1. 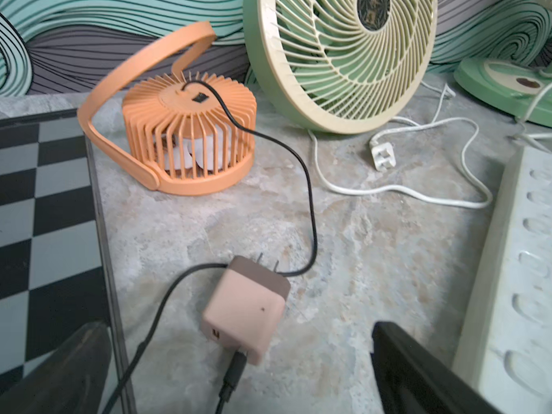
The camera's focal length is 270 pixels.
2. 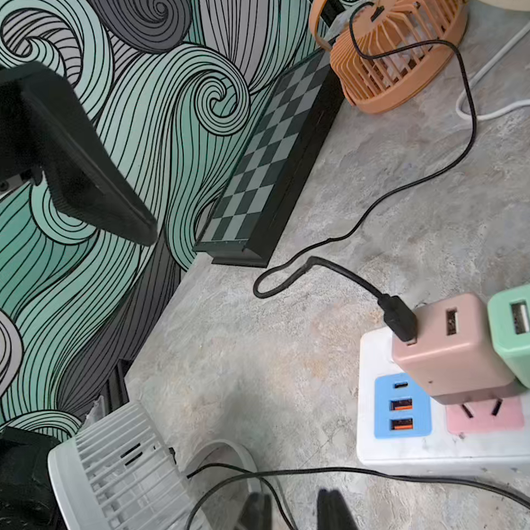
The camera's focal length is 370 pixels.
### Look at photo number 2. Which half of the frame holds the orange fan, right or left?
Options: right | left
right

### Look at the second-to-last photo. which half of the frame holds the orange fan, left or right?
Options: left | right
left

